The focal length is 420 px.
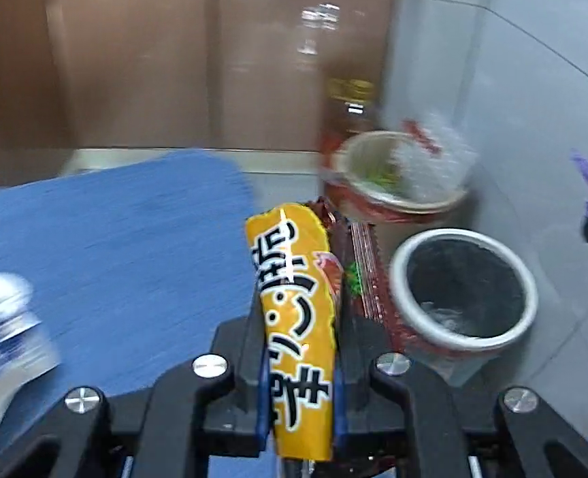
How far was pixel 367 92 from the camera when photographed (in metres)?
0.962

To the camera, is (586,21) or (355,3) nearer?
(586,21)

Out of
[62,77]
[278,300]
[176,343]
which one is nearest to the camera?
[278,300]

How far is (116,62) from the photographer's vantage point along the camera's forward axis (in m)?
0.978

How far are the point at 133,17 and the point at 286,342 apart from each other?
106.9 cm

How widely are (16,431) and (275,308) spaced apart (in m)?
0.278

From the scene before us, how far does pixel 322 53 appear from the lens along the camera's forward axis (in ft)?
3.243

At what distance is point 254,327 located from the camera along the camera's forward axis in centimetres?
9.6

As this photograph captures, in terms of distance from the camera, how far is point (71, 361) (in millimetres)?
289

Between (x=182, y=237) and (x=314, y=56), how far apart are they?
771 mm

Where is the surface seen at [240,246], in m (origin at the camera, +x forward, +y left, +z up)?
(0.392, 0.050, -0.008)

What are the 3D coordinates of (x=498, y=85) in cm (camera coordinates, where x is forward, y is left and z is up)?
(72.9, -41.3, 29.6)

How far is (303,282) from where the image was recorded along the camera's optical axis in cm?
10.1

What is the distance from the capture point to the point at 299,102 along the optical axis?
42.73 inches

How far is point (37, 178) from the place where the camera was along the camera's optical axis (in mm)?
940

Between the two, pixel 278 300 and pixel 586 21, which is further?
pixel 586 21

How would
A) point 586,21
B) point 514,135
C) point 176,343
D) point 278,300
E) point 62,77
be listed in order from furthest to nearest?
point 62,77 > point 514,135 > point 586,21 > point 176,343 > point 278,300

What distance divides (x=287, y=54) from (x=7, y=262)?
0.853 metres

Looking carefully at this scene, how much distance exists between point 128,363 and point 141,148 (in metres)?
1.004

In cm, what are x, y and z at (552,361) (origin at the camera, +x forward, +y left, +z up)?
(57.7, -41.8, -21.8)

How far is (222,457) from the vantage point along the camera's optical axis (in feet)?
0.823

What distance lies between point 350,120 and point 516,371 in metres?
0.706

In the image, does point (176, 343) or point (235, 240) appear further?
point (235, 240)
